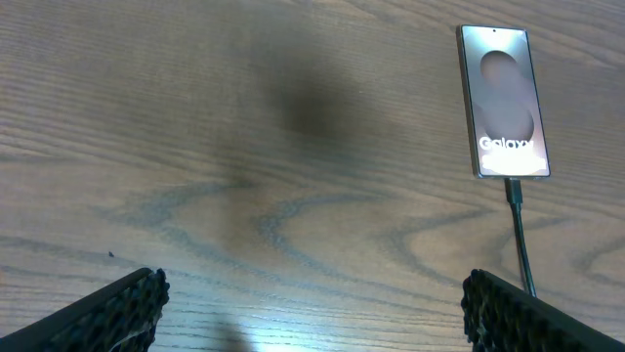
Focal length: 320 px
The spot at (17,191) — depth in cm? A rough figure will do. Spell it out.
twenty-three centimetres

Out of the spot at (45,148) and the spot at (450,22), which one is the farther away?
the spot at (450,22)

Depth comparison between the spot at (520,326) and the spot at (263,97): which is farther?
the spot at (263,97)

